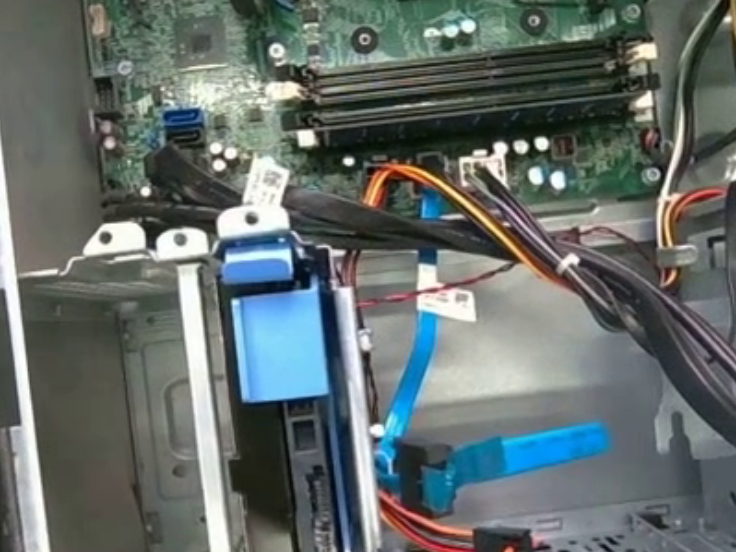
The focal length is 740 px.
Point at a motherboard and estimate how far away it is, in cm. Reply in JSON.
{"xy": [325, 24], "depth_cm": 31.9}
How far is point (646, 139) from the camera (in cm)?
31.1
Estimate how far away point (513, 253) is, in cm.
26.5
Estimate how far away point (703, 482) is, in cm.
32.3
